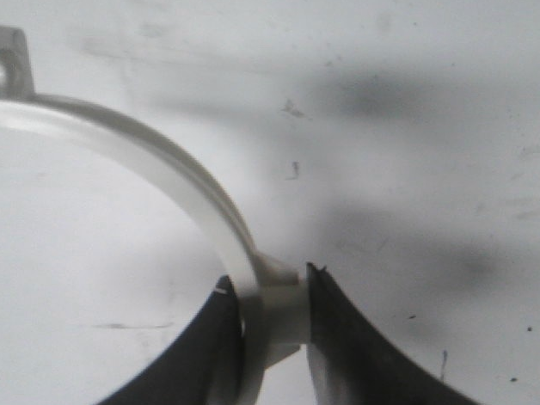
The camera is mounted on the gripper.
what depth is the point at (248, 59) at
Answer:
173 mm
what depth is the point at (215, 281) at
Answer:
192 mm
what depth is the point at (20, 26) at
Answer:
168 mm
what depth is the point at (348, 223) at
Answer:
188 mm
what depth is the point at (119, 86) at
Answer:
174 mm
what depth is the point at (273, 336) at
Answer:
107 mm
